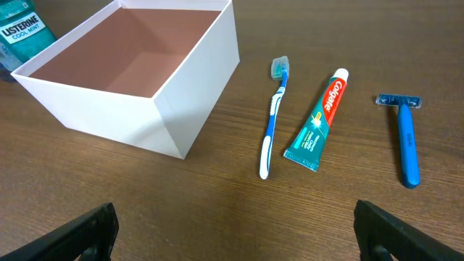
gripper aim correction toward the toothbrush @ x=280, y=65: right: 6.9 centimeters / up: 1.7 centimeters
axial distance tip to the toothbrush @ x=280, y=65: 26.2 centimeters
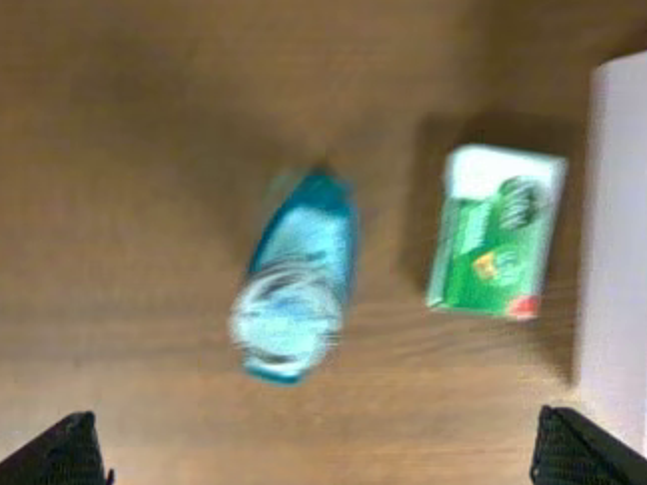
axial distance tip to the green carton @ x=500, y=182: 24.4 centimeters
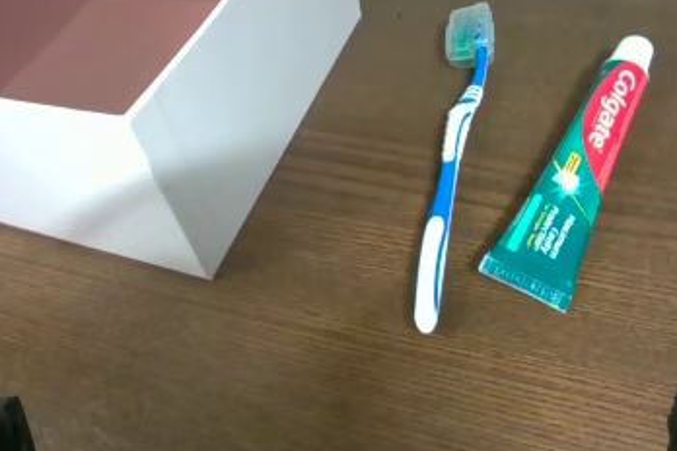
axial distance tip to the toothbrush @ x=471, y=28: 26.2 centimeters
